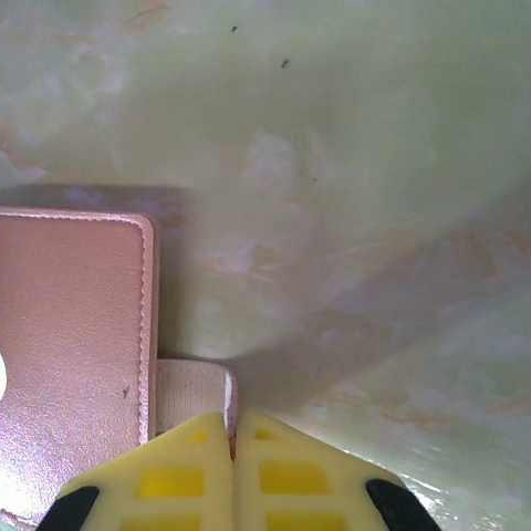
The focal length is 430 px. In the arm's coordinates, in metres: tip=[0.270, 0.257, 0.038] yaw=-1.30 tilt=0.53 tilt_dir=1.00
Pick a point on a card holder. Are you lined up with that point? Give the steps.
Card holder: pixel (61, 323)
Going straight down, the gripper lands at: (265, 395)
Error right in the picture ≈ -0.055 m
Error up in the picture ≈ 0.019 m
Picture right, in the arm's axes = (cos(yaw), sin(yaw)) = (cos(-1.30), sin(-1.30)) = (0.267, -0.964)
Picture up, in the arm's axes = (-sin(yaw), cos(yaw)) = (0.964, 0.267)
Move = error right × picture right + error up × picture up = -0.055 × (0.267, -0.964) + 0.019 × (0.964, 0.267) = (0.004, 0.058) m
Goal = tip + move = (0.270, 0.257) + (0.004, 0.058) = (0.274, 0.315) m
Length of the move = √(0.004² + 0.058²) = 0.058 m
Lined up (within 0.02 m)? 0.058 ≥ 0.02, so no
